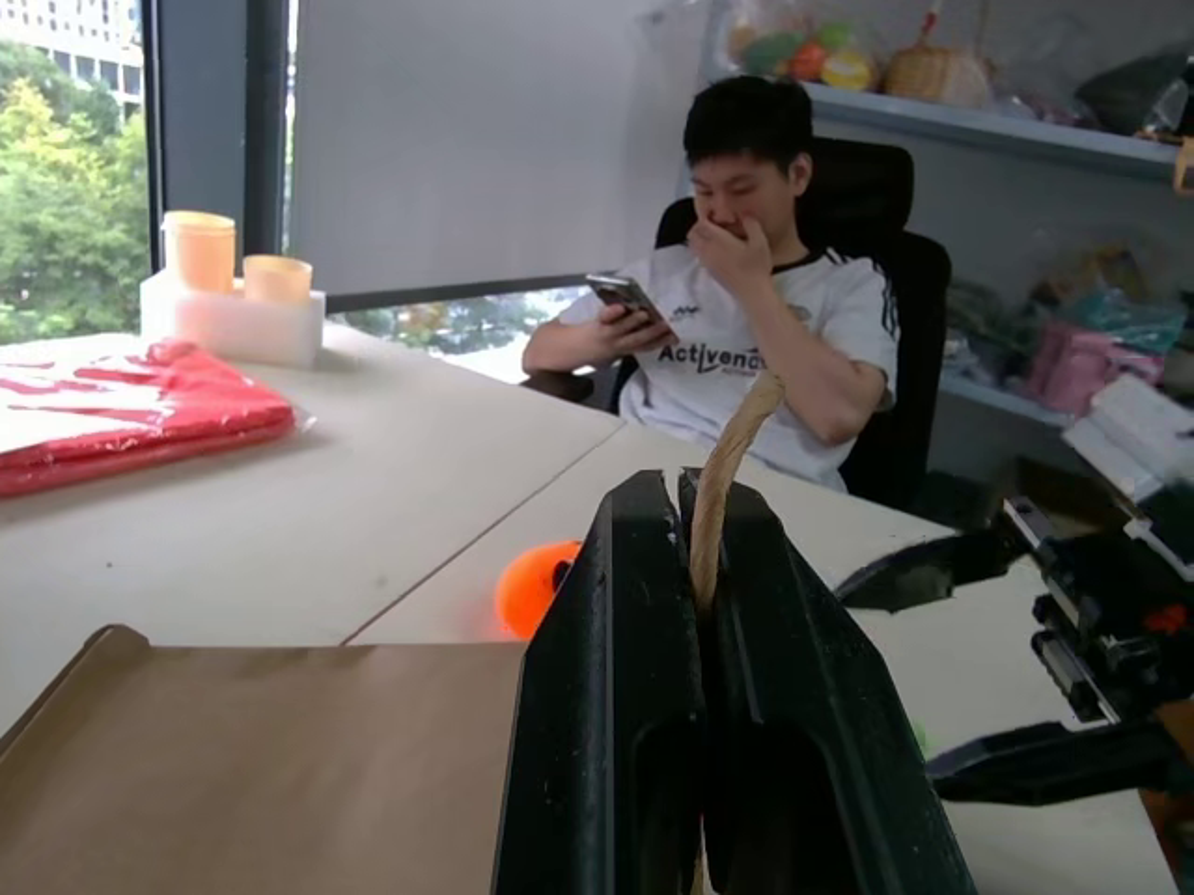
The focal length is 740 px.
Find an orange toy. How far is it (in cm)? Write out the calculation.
Location: (525, 595)
Edge pixels: (506, 626), (549, 546)
Size in pixels = sqrt((549 - 506)^2 + (626 - 546)^2) = 91 px
Real size: about 5.1 cm
Distance from the camera = focal length * real size / size in pixels = 740 * 5.1 / 91 = 41.5 cm
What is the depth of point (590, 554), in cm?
7.3
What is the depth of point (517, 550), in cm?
47.5
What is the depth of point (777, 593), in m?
0.067
